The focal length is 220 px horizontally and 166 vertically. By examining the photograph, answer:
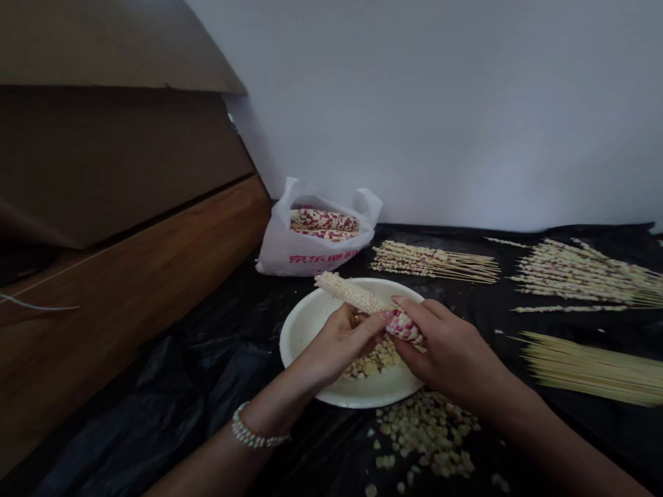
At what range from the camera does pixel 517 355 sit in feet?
0.85

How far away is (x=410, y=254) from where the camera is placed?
0.45m

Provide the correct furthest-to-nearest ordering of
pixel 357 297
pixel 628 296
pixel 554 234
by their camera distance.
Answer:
pixel 554 234, pixel 628 296, pixel 357 297

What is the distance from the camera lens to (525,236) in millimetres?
480

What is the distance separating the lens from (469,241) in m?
0.49

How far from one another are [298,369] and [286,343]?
0.09 meters

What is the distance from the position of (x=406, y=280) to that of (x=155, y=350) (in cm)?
41.1

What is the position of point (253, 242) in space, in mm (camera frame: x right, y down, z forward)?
(-187, -18, 563)

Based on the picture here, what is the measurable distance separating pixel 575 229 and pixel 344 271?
558mm

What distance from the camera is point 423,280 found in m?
0.41

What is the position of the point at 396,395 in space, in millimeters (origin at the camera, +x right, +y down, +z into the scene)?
(70, 210, 220)

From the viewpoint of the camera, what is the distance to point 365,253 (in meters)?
0.50

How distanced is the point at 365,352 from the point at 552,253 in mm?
480

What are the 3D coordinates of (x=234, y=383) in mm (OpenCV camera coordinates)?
(-129, 242, 309)

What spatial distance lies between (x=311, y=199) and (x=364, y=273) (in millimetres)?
260

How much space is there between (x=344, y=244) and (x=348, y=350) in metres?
0.22

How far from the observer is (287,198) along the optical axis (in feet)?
1.11

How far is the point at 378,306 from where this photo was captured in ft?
0.78

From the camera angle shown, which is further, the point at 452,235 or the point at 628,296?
the point at 452,235

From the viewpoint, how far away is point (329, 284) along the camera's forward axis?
0.27 m

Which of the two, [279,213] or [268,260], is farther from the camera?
[268,260]

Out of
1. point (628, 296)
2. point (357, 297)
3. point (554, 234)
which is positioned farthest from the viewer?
point (554, 234)

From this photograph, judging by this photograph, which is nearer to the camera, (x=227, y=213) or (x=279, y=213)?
(x=279, y=213)
